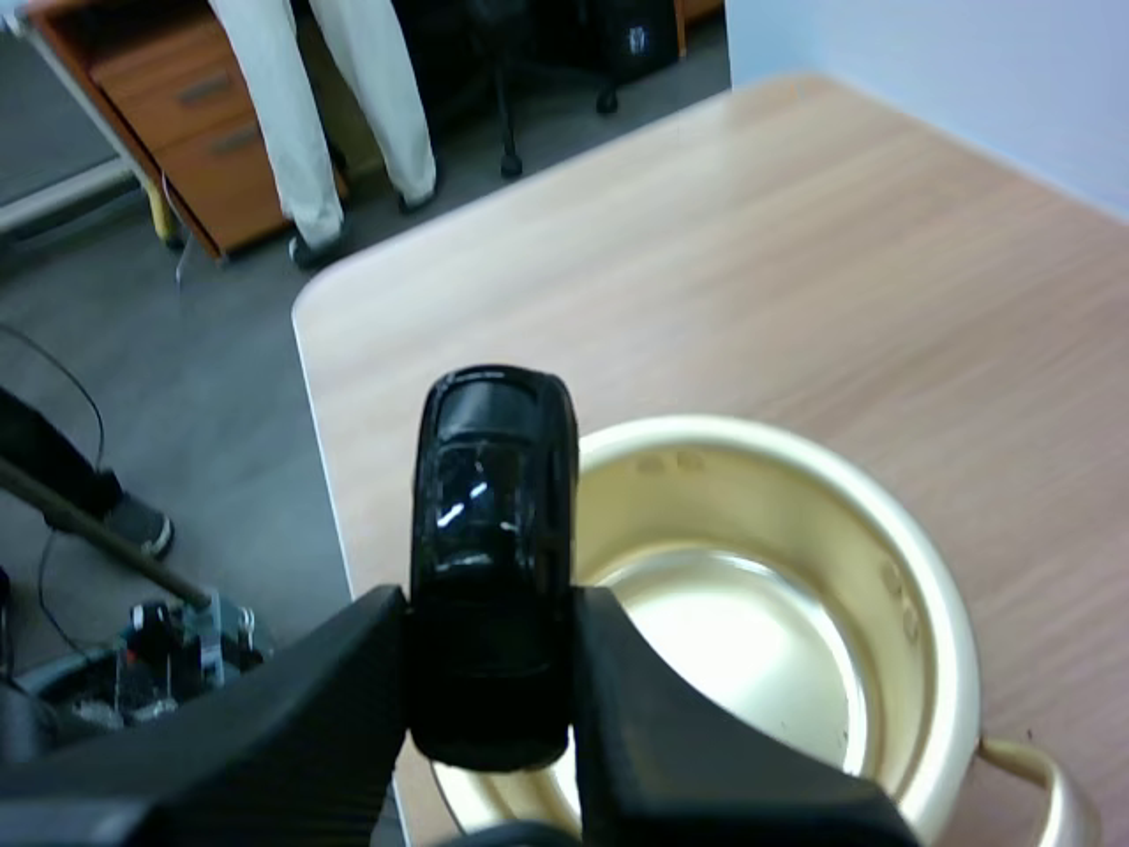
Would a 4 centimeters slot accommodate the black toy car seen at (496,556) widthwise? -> Yes
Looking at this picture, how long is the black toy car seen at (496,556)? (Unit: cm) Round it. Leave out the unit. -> 7
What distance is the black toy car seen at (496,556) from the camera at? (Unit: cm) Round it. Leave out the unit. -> 11
